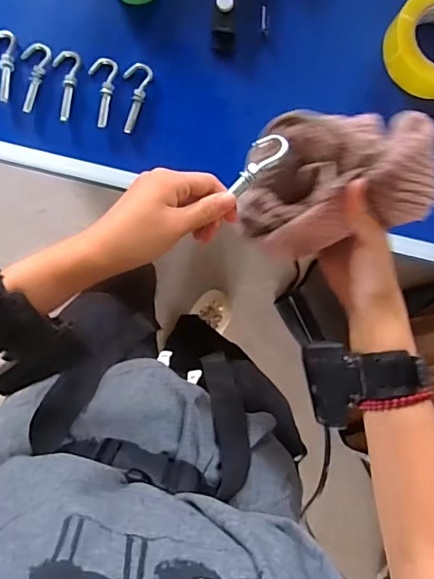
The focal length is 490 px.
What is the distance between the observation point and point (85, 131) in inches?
22.98

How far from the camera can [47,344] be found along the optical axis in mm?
354

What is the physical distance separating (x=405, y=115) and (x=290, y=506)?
1.127 ft

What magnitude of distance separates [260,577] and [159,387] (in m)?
0.217

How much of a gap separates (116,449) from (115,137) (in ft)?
1.204

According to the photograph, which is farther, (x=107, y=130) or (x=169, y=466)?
(x=107, y=130)

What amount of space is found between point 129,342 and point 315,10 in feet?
1.555

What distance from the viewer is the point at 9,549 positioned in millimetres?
215

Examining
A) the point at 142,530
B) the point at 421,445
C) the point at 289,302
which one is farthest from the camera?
the point at 289,302

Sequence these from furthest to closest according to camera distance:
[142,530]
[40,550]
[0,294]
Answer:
[0,294] → [142,530] → [40,550]

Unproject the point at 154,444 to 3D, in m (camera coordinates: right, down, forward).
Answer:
(-0.049, 0.122, 0.404)

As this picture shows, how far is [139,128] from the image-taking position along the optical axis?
0.583 metres

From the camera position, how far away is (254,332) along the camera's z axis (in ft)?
4.677

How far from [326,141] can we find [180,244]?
1.020 m

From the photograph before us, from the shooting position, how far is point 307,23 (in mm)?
593

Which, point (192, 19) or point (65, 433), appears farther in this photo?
point (192, 19)

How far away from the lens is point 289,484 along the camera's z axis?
0.456 meters

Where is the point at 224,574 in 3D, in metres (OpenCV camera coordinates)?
(0.004, 0.134, 0.244)

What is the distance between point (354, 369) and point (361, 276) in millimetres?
79

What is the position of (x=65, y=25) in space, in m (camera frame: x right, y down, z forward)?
(-0.183, -0.320, 0.577)

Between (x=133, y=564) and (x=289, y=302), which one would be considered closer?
(x=133, y=564)

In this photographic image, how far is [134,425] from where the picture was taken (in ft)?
1.351

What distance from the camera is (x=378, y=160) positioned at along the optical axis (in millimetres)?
359
